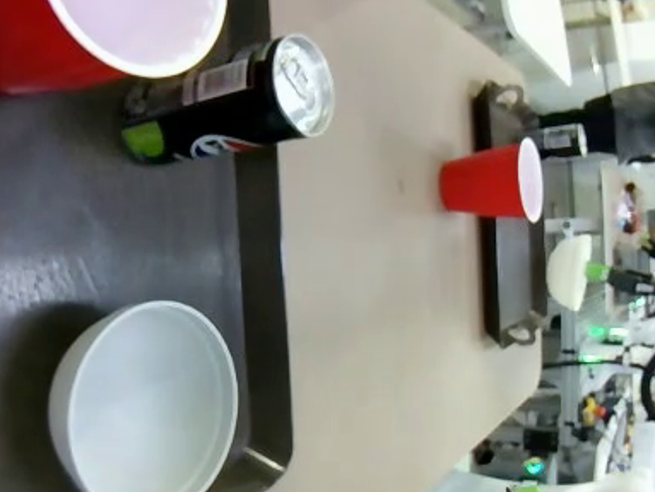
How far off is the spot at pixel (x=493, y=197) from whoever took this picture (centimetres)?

70.0 cm

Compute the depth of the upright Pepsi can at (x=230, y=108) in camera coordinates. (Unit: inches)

12.2 in

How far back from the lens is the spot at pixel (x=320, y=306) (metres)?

0.522 m

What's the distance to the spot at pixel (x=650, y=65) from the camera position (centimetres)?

387.6 cm

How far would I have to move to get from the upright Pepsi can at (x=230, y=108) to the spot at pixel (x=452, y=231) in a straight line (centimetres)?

51.1 cm

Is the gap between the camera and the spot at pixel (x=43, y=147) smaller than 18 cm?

no

